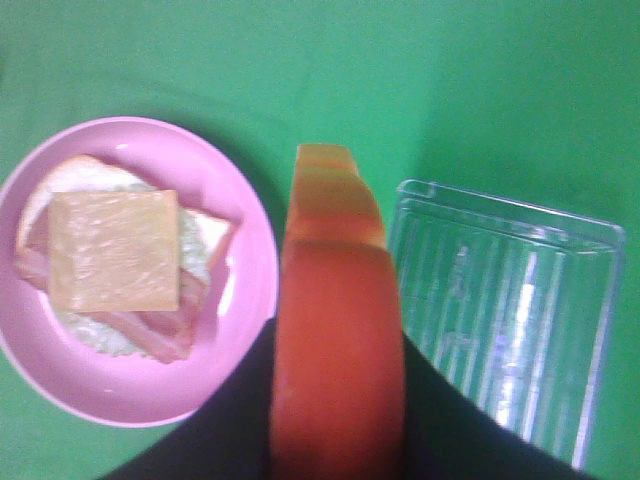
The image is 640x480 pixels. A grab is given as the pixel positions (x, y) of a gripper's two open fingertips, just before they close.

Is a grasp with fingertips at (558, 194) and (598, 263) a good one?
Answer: No

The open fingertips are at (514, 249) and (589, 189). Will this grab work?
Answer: Yes

